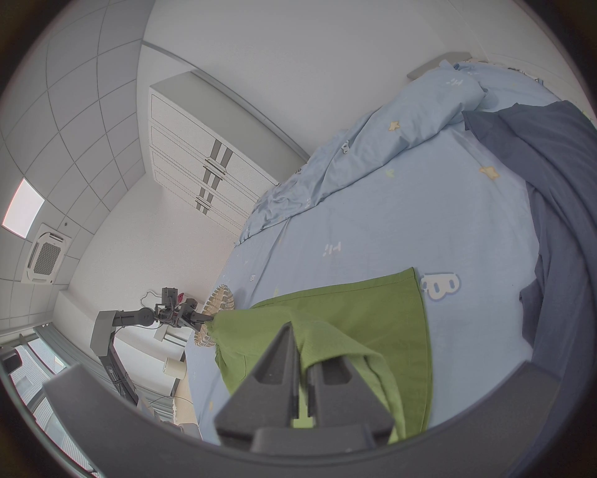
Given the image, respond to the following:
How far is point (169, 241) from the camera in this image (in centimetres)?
282.9

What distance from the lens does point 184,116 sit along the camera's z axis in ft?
3.108

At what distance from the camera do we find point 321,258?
1.208 ft

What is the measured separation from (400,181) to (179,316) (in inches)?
26.94

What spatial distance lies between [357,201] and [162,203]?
4.019 metres

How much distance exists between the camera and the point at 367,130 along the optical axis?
1.396 feet

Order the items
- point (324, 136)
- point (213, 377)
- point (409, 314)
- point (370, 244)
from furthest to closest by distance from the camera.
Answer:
point (324, 136) > point (213, 377) > point (370, 244) > point (409, 314)

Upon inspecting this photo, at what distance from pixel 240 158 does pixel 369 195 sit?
1.208m

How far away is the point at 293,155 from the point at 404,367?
68.03 inches

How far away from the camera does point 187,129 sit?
1060mm

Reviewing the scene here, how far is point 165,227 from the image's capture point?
9.224 feet

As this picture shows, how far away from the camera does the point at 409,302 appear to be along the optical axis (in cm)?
16.6

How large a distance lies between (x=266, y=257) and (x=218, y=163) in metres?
1.193

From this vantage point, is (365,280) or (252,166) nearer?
(365,280)

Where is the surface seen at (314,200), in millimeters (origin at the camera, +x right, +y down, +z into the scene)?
(61, -137, 560)

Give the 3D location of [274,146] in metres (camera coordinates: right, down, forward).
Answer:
(-0.218, -0.884, 1.397)

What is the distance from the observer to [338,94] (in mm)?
978

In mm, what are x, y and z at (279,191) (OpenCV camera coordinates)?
(-100, -272, 892)

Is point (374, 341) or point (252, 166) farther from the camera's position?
point (252, 166)

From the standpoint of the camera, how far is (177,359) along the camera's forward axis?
2.364 meters

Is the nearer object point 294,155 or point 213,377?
point 213,377

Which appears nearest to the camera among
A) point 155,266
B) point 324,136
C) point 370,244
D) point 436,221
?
point 436,221

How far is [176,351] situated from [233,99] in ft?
14.150
